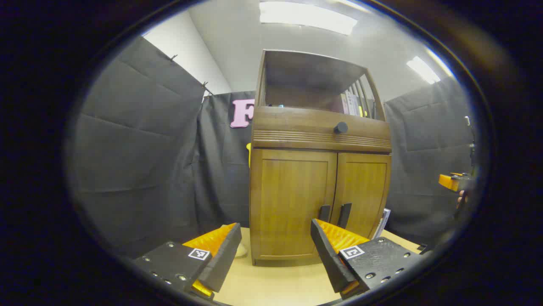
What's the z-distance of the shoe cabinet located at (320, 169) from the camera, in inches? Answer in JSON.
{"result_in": 14.3}

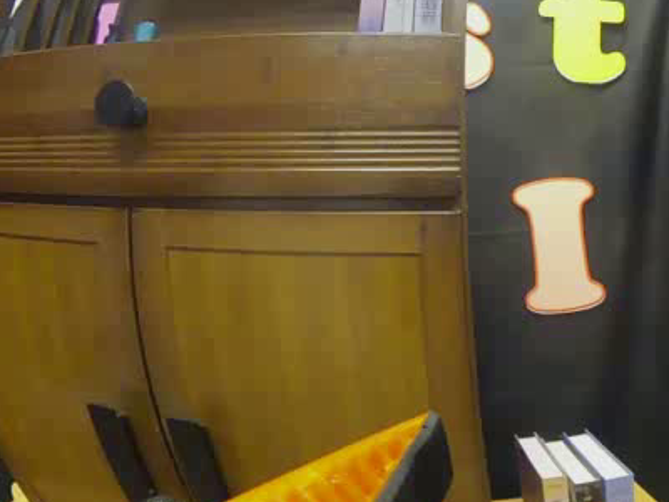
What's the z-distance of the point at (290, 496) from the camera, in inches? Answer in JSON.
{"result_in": 4.5}

